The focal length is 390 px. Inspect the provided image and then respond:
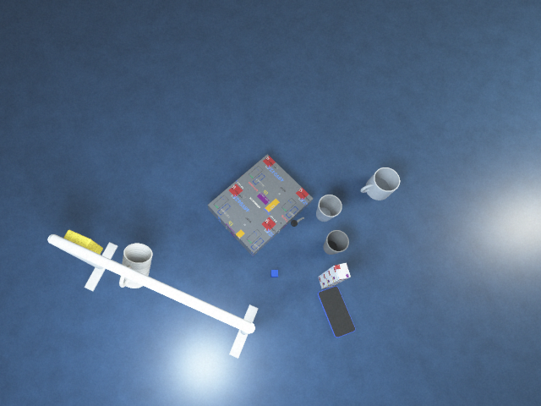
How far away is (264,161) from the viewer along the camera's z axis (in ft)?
4.467

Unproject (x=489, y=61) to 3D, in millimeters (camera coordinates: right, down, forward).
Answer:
(880, -570, 1659)

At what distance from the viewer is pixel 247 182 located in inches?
52.35

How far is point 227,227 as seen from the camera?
1285 mm

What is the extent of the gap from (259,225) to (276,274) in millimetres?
167

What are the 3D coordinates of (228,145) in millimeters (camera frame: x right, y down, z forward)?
(-153, -211, 1427)

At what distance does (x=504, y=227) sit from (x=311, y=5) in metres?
1.141

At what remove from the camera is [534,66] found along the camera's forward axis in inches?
65.75

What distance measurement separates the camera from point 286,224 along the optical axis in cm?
132.2

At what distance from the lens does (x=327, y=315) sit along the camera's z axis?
125.8 centimetres

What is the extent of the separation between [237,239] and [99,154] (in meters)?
0.584

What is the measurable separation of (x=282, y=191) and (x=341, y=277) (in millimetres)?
372

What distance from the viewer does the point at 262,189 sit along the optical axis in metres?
1.326

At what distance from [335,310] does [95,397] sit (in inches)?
30.20

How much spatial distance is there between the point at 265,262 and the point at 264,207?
0.595ft

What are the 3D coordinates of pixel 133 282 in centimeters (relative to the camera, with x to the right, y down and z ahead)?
(-34.6, 20.2, 97.0)

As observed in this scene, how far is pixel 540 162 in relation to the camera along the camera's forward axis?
1523mm

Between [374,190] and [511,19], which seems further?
[511,19]

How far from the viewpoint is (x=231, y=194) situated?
1309mm
